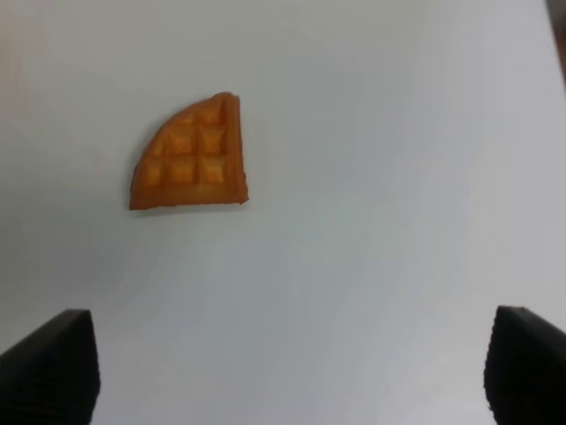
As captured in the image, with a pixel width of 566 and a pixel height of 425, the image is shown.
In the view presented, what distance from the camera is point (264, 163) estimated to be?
41.3 cm

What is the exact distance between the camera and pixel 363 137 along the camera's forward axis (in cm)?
41.6

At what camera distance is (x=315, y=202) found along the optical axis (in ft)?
1.334

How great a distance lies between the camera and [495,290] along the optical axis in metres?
0.391

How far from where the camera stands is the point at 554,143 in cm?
41.5

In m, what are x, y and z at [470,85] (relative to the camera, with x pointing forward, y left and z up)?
(0.426, -0.150, 0.103)

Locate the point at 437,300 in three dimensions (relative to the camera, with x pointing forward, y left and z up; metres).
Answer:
(0.390, -0.114, -0.062)

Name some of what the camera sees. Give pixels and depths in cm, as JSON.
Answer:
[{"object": "waffle slice", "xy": [187, 156], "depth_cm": 38.3}]

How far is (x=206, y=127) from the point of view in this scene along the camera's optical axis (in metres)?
0.386

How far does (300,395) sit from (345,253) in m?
0.105

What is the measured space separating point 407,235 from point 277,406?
0.155 meters

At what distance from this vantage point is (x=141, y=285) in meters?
0.389

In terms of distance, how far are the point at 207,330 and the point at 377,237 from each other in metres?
0.142

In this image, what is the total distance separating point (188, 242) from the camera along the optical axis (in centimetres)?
40.0

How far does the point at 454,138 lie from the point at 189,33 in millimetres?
226
